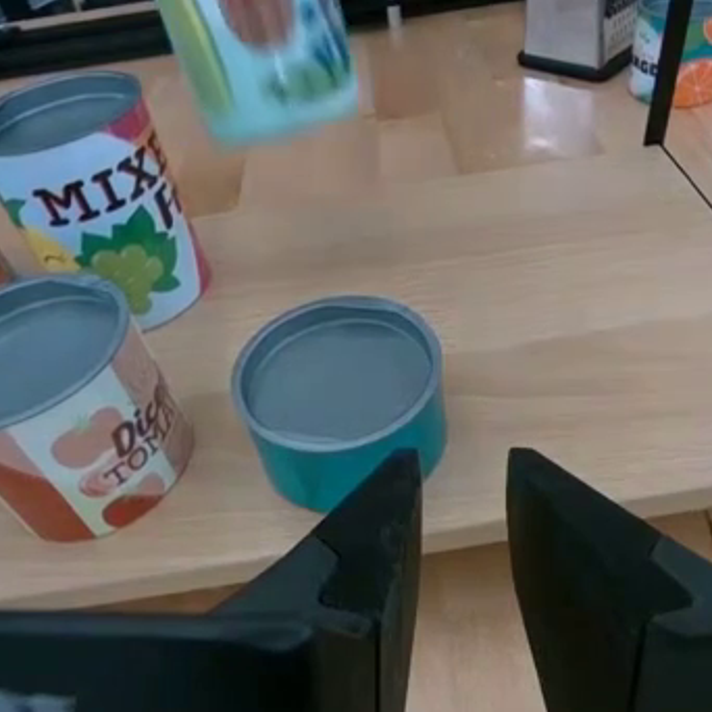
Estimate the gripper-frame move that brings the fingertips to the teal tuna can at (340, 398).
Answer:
0.028 m left; 0.026 m down; 0.092 m forward
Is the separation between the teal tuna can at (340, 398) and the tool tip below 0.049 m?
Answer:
No
